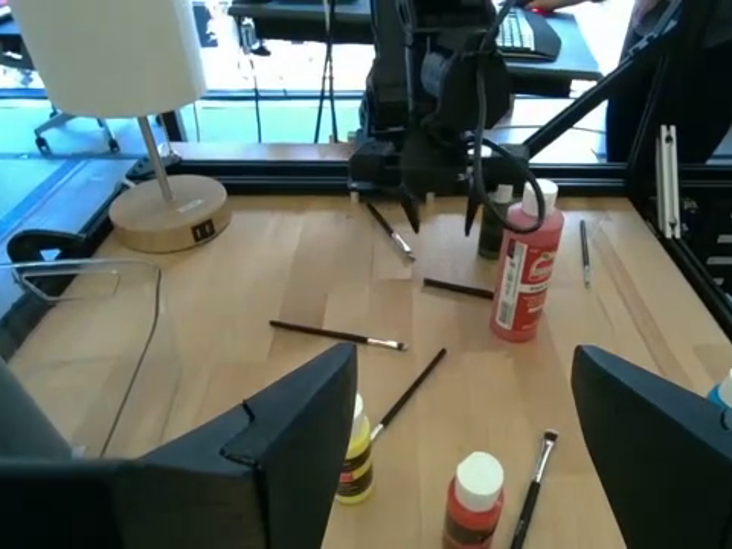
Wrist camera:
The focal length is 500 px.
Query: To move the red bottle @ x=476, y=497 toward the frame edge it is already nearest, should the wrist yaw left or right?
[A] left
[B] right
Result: [A]
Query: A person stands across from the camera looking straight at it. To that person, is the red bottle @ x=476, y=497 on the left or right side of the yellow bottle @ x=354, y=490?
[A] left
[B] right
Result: [A]
